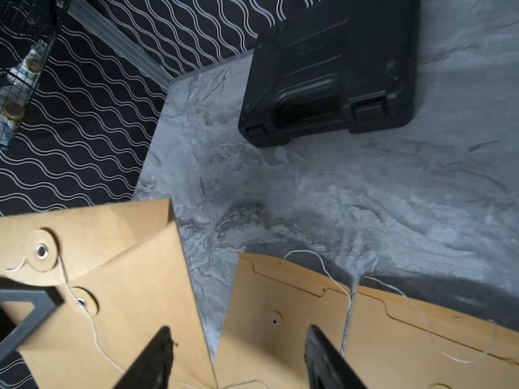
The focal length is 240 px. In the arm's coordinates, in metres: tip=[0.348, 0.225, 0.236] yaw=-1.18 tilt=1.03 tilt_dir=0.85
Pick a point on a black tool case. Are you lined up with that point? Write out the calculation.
Black tool case: at (333, 78)
Spot straight below the gripper: (360, 326)
Gap right in the image ≈ 0.031 m (measured in the arm's xy plane; from this camera angle, the point appears left of the landing spot)
Gap up in the image ≈ 0.267 m
Image right, in the arm's axes = (cos(yaw), sin(yaw)) = (cos(-1.18), sin(-1.18)) = (0.381, -0.925)
Image up, in the arm's axes = (-sin(yaw), cos(yaw)) = (0.925, 0.381)
Move = gap right * image right + gap up * image up = 0.031 * (0.381, -0.925) + 0.267 * (0.925, 0.381) = (0.259, 0.073) m
Goal = tip + move = (0.348, 0.225) + (0.259, 0.073) = (0.607, 0.298) m
Distance to move = sqrt(0.259^2 + 0.073^2) = 0.269 m
Lined up (within 0.02 m)? 0.269 >= 0.02, so no
